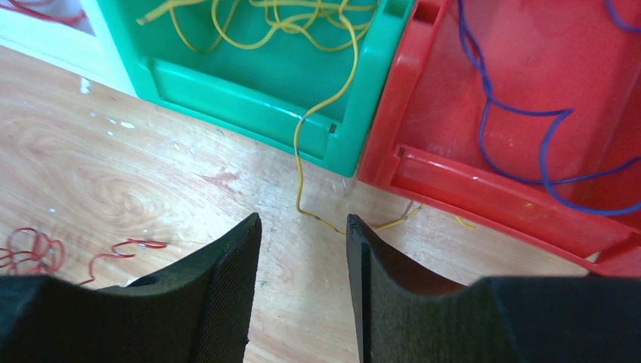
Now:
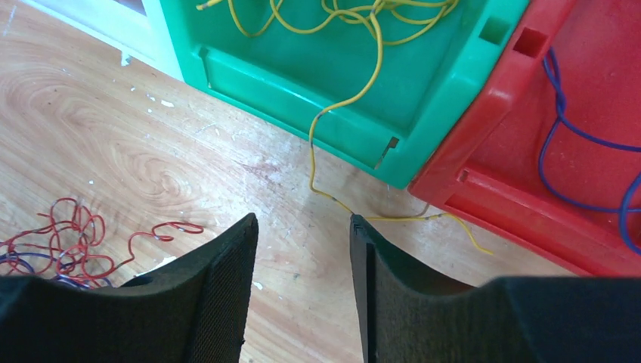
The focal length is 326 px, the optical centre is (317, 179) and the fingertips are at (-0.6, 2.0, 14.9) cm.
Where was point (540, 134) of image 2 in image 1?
[478, 117]
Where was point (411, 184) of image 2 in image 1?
[357, 171]
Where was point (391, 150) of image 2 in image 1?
[330, 135]
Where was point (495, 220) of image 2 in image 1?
[446, 198]
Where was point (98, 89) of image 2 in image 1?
[59, 117]
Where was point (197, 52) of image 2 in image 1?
[145, 64]
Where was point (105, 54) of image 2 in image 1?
[65, 84]
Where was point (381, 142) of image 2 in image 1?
[323, 131]
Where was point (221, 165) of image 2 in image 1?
[182, 179]
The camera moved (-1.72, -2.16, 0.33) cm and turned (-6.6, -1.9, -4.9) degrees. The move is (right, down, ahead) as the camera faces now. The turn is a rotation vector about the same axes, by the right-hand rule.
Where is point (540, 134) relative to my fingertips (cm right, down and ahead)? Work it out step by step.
In image 1: (478, 117)
Lens distortion: small
With the camera's turn undone = (478, 117) rotated by (6.6, 1.9, 4.9) degrees = (503, 91)
Disparity in y = 91 - 134 = -43 px
Pixels from centre = 91 - 179 = -88 px
Depth = (focal length · move down - pixels from centre · move ahead) / disparity = (326 · (-2.16) - (-88) · 0.33) / (-43) = (-704.16 - (-29.04)) / (-43) = -675.12 / (-43) = 15.7 cm
Right of the camera ≈ 10.9 cm
Down from the camera ≈ -2.2 cm
Offset = (right, down, depth) - fingertips = (10.9, -2.2, 15.7) - (-0.6, 2.0, 14.9) = (11.5, -4.2, 0.8) cm
Between the fingers? no
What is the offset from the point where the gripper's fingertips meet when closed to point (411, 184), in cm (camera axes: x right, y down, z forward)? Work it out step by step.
In image 1: (357, 171)
Lens distortion: small
With the camera's turn undone = (357, 171) rotated by (6.6, 1.9, 4.9) degrees = (371, 137)
Disparity in y = 137 - 184 = -47 px
Pixels from centre = 137 - 179 = -42 px
Depth = (focal length · move down - pixels from centre · move ahead) / disparity = (326 · (-2.16) - (-42) · 0.33) / (-47) = (-704.16 - (-13.86)) / (-47) = -690.3 / (-47) = 14.7 cm
Right of the camera = (x - centre x) · depth / focal length = (411 - 317) · 14.7 / 326 = 4.2 cm
Down from the camera = (y - centre y) · depth / focal length = (184 - 179) · 14.7 / 326 = 0.2 cm
Offset = (right, down, depth) - fingertips = (4.2, 0.2, 14.7) - (-0.6, 2.0, 14.9) = (4.8, -1.8, -0.2) cm
Between the fingers? maybe
